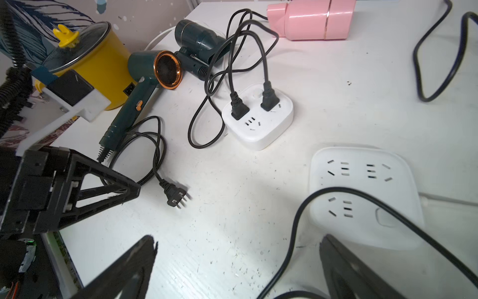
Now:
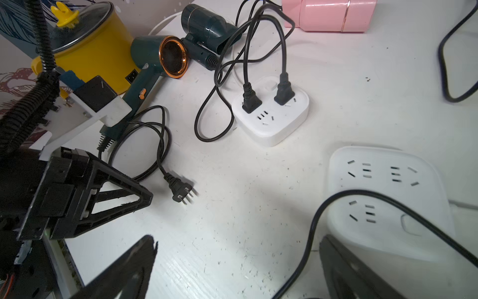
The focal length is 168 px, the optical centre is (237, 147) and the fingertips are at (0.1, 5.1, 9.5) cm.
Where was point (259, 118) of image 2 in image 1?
[247, 124]
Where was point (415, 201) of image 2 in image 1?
[388, 195]
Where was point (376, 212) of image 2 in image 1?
[353, 207]
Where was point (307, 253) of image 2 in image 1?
[291, 248]
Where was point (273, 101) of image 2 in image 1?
[260, 107]
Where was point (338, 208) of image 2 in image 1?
[318, 205]
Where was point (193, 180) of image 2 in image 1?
[187, 185]
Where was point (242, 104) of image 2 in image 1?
[231, 111]
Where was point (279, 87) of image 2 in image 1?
[264, 94]
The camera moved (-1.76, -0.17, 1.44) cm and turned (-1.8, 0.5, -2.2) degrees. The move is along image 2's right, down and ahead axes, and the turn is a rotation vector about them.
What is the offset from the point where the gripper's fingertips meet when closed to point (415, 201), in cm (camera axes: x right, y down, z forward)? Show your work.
In image 1: (388, 195)
Lens distortion: small
With the camera's turn undone = (388, 195) rotated by (1.8, -0.5, 2.2) degrees = (382, 195)
Shift in x = 382 - 415 = -33 px
Pixels from centre = 382 - 237 = 145 px
Depth = (focal length · move right - pixels from centre · move ahead) / shift = (168 · (-1.76) - 145 · 1.44) / (-33) = (-295.68 - 208.8) / (-33) = -504.48 / (-33) = 15.3 cm
Right of the camera ≈ 16.2 cm
Down from the camera ≈ 4.6 cm
Offset = (right, down, depth) - fingertips = (16.2, 4.6, 15.3) - (0.1, 5.1, 9.5) = (16.1, -0.5, 5.8) cm
Would the fingertips close on that exact spot? no
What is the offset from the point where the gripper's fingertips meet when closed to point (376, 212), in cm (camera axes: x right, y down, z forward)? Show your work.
In image 1: (353, 207)
Lens distortion: small
With the camera's turn undone = (353, 207) rotated by (1.8, -0.5, 2.2) degrees = (347, 205)
Shift in x = 347 - 376 = -29 px
Pixels from centre = 347 - 237 = 110 px
Depth = (focal length · move right - pixels from centre · move ahead) / shift = (168 · (-1.76) - 110 · 1.44) / (-29) = (-295.68 - 158.4) / (-29) = -454.08 / (-29) = 15.7 cm
Right of the camera ≈ 13.0 cm
Down from the camera ≈ 5.7 cm
Offset = (right, down, depth) - fingertips = (13.0, 5.7, 15.7) - (0.1, 5.1, 9.5) = (12.9, 0.6, 6.2) cm
Would the fingertips close on that exact spot? no
